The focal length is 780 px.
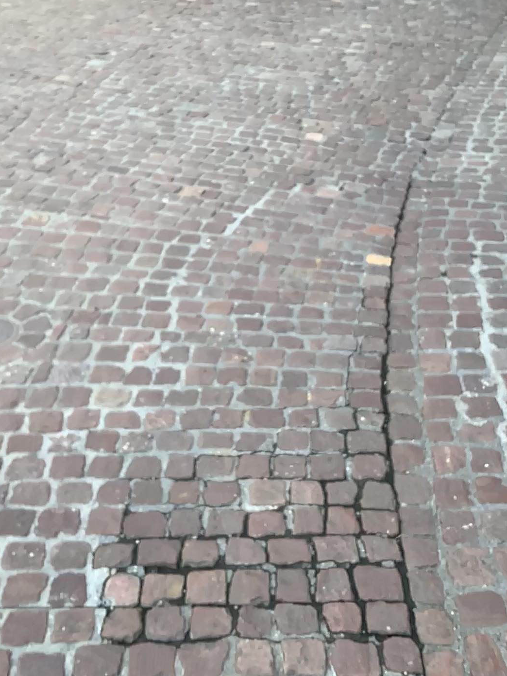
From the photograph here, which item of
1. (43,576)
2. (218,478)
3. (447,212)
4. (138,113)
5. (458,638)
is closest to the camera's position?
(458,638)

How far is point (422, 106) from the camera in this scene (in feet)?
14.8

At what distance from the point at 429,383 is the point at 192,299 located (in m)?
0.90

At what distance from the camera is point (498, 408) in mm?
2263

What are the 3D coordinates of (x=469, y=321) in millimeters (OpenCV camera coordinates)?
(729, -56, 2645)

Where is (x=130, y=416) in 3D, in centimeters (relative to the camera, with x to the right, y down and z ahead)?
(-35, 23, 229)

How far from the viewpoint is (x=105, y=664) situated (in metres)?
1.64

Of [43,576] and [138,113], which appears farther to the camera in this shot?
[138,113]

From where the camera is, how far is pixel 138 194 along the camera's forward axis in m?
3.53

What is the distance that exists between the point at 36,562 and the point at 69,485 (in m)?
0.25

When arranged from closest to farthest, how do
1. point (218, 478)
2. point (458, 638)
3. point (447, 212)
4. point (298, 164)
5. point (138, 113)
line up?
point (458, 638) → point (218, 478) → point (447, 212) → point (298, 164) → point (138, 113)

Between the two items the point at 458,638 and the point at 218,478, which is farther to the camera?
the point at 218,478

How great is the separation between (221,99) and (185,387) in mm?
2743

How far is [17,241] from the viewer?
10.4 ft

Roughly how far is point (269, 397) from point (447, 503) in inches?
24.2

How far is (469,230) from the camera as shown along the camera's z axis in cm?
321

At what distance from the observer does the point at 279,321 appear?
8.80ft

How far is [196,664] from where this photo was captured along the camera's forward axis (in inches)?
64.5

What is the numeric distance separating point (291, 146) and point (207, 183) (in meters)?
0.63

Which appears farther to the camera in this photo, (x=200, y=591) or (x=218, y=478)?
(x=218, y=478)

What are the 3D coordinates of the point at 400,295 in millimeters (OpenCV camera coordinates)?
(527, -151, 2810)

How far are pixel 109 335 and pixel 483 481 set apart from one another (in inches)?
50.2

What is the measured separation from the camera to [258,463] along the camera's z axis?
2123 mm
